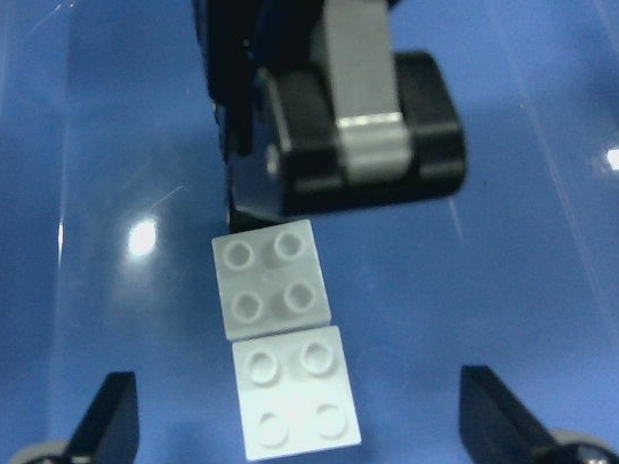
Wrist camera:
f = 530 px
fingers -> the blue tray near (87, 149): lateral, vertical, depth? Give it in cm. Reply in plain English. Head 7.8 cm left, 6.8 cm up and 5.6 cm forward.
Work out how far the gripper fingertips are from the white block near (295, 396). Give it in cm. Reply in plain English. About 1.1 cm from the white block near (295, 396).
